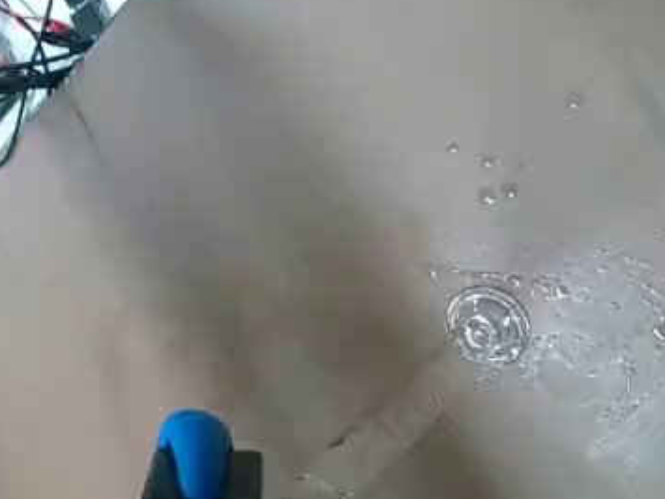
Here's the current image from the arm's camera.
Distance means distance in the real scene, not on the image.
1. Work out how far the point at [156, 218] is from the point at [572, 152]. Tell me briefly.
About 0.38 m, straight-line.
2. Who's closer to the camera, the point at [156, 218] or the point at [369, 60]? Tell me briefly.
The nearer one is the point at [369, 60].
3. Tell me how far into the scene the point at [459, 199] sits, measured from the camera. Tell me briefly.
It's 0.52 m away.
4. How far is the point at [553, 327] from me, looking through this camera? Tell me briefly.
I'd estimate 0.51 m.
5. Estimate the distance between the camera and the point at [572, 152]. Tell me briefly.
That's 0.47 m.
